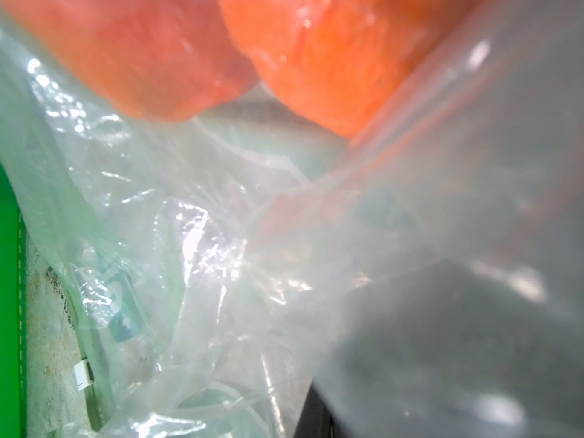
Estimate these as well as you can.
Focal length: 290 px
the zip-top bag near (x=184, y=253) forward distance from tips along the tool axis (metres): 0.036
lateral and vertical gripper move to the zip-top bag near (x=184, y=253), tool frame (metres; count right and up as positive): [-0.058, 0.023]
